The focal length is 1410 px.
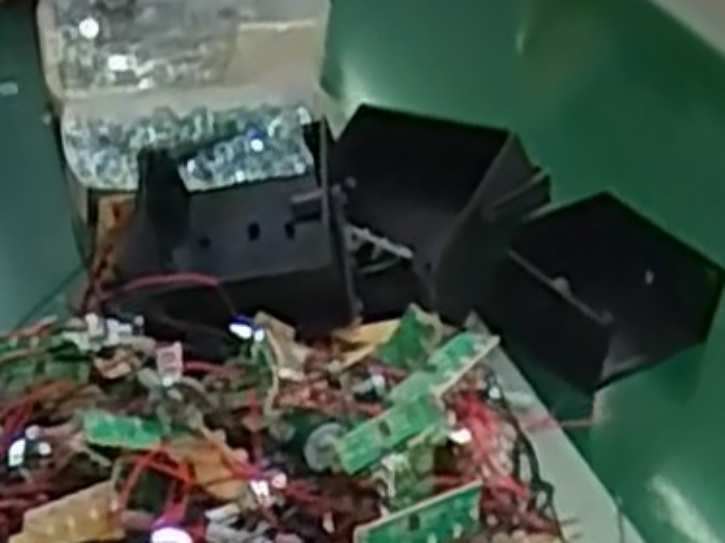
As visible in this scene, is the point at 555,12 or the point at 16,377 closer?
the point at 16,377

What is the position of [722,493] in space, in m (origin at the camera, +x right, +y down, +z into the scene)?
(0.235, 0.146, 0.957)

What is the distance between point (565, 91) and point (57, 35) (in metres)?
0.498

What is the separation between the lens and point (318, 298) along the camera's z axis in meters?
0.571

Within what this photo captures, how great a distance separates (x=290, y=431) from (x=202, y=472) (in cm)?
4.4

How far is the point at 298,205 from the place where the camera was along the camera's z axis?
0.592m

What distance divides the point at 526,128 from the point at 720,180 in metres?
0.207

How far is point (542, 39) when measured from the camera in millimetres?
1233

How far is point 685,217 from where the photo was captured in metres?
1.067

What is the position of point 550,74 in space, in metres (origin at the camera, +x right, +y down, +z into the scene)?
(0.162, -0.172, 1.232)

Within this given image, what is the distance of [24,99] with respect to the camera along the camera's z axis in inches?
32.45

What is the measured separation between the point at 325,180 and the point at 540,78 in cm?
67.6

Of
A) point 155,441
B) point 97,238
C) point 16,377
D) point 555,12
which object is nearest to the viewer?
point 155,441

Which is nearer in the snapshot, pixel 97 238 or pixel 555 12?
pixel 97 238

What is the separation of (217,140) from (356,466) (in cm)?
33.9

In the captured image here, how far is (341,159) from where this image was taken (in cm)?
62.1

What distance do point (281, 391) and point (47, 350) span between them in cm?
11.6

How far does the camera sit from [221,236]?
630mm

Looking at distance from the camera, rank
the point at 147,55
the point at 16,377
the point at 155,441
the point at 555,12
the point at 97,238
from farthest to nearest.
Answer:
the point at 555,12 → the point at 147,55 → the point at 97,238 → the point at 16,377 → the point at 155,441

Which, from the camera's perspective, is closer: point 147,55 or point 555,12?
point 147,55

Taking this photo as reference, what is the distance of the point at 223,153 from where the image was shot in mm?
745

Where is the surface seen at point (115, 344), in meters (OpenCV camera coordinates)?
(-0.097, 0.029, 0.546)

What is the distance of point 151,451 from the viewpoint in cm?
46.4
